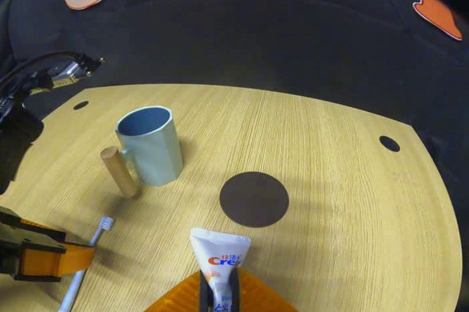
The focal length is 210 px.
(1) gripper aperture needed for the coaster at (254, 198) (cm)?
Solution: 8.3 centimetres
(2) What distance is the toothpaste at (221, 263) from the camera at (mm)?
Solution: 131 millimetres
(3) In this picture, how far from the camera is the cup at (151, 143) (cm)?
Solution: 21.3 centimetres
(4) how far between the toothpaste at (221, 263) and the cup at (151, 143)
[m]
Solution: 0.153 metres
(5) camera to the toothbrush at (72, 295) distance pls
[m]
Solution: 0.162 metres
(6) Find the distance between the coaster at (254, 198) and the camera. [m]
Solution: 0.243 metres
